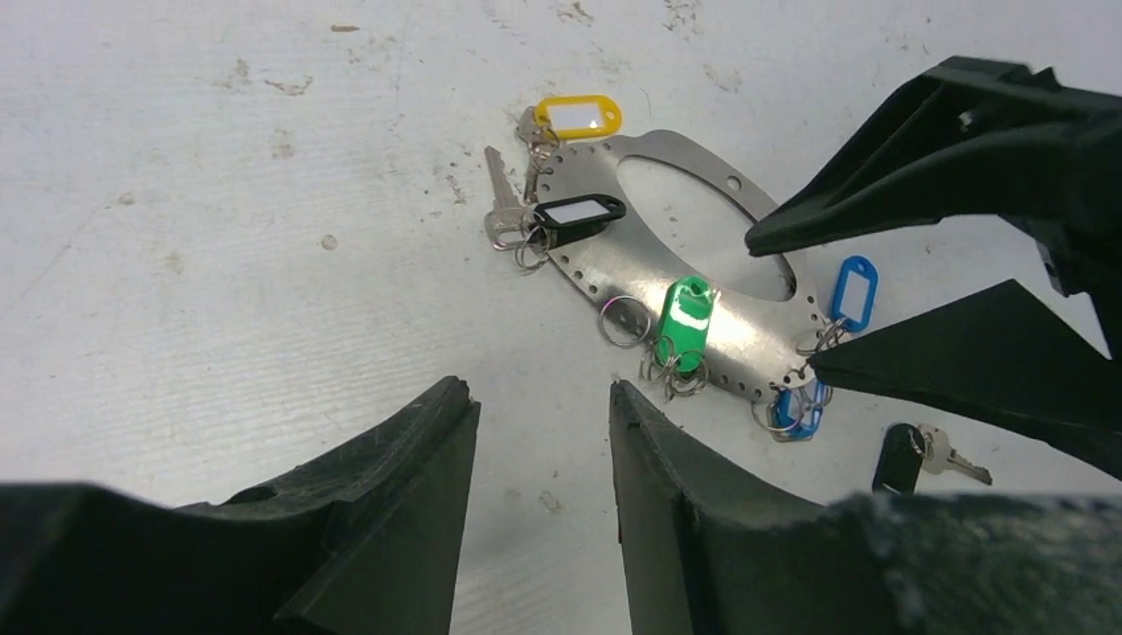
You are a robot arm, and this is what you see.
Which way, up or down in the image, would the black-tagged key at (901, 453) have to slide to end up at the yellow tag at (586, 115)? up
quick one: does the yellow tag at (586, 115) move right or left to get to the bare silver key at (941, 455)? right
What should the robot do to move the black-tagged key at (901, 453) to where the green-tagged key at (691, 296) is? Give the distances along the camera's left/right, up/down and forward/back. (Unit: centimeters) left: 11.5 cm; up: 8.0 cm; back: 2.2 cm
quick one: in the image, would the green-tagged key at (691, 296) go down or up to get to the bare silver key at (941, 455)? down
